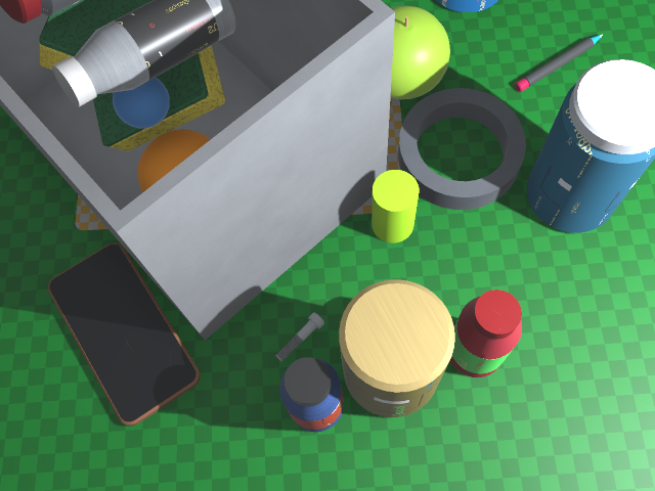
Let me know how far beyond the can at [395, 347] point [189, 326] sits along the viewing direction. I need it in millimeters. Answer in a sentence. Along the viewing axis, point [189, 326] lies beyond the can at [395, 347] by 126 mm.
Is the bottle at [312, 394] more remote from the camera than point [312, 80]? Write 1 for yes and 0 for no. 1
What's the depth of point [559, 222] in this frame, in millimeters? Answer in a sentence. Seen from the camera, point [559, 222] lies at a depth of 577 mm.
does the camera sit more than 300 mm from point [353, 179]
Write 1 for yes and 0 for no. 1
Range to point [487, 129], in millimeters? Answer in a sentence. The z-distance from the camera to point [487, 129] is 633 mm.
